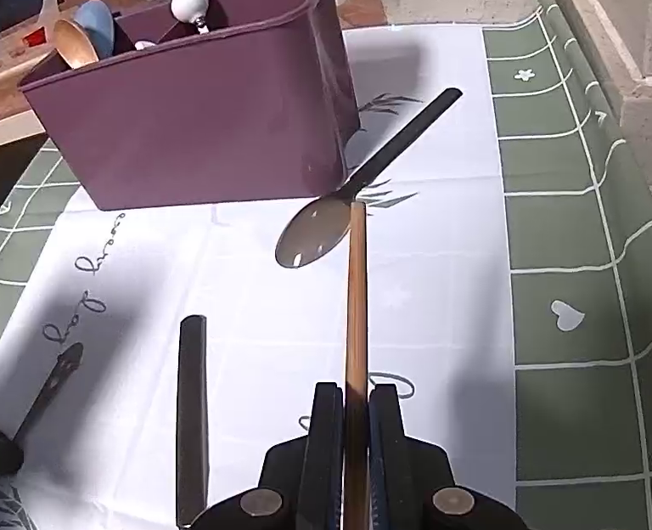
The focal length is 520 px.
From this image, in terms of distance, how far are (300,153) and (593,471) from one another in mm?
200

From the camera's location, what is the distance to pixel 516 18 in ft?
1.19

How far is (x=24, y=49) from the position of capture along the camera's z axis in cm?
47.4

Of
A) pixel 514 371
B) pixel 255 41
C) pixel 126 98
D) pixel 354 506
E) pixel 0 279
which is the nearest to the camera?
pixel 354 506

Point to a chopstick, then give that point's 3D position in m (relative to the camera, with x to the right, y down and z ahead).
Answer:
[355,301], at (0.008, 0.011, 0.152)

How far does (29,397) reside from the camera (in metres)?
0.25

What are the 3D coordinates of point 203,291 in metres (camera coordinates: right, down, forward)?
(-0.063, 0.014, 0.264)

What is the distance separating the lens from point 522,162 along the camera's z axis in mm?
264

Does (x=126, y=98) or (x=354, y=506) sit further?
(x=126, y=98)

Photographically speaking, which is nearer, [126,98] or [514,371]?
[514,371]

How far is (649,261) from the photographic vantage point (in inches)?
7.14

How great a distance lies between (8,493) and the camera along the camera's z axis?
210mm

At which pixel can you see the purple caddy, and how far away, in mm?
[205, 114], 254 mm

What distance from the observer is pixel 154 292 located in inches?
10.76

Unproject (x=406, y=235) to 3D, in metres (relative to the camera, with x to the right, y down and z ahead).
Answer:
(0.039, -0.014, 0.253)

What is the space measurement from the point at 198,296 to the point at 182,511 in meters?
0.11

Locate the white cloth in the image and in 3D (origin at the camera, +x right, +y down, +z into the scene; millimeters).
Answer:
(272,284), at (-26, 9, 255)

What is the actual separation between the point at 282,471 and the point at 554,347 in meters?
0.15

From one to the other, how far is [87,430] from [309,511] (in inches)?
7.60

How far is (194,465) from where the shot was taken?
19.9 cm
